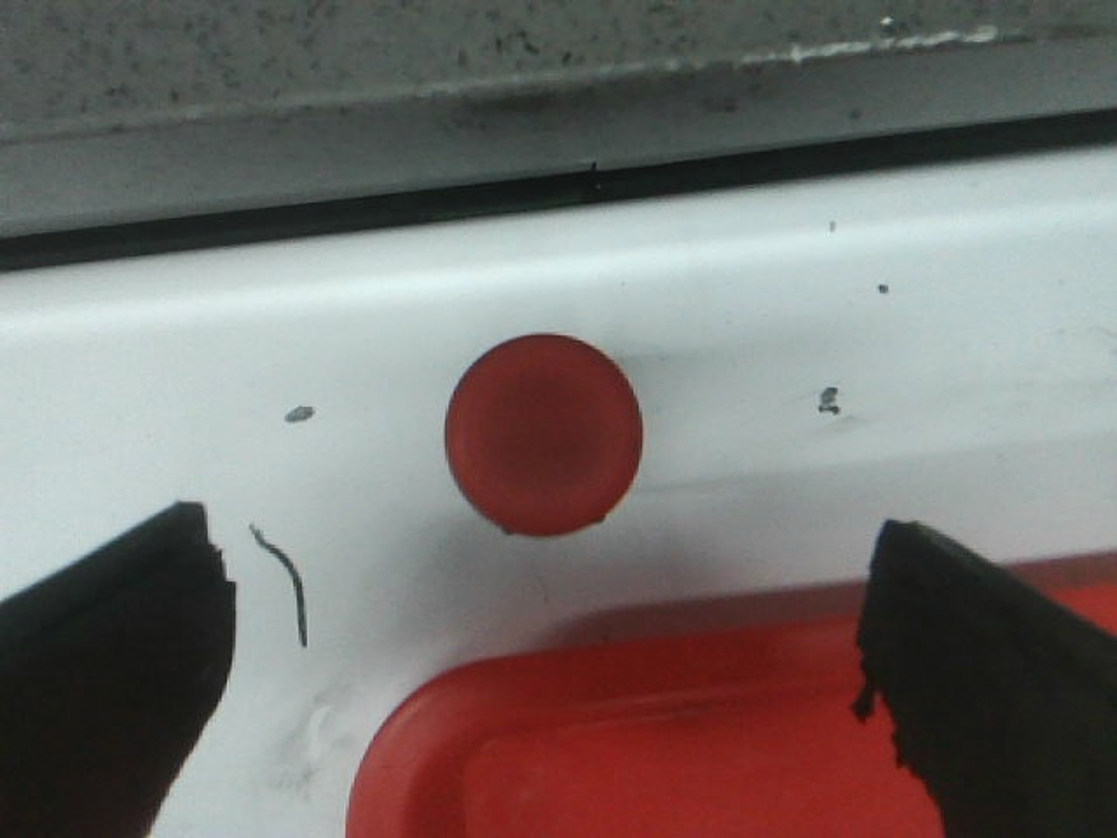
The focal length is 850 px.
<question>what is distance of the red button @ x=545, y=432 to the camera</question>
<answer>It's roughly 163 millimeters from the lens.</answer>
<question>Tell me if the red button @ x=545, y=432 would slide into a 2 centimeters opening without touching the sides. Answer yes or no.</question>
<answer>No.</answer>
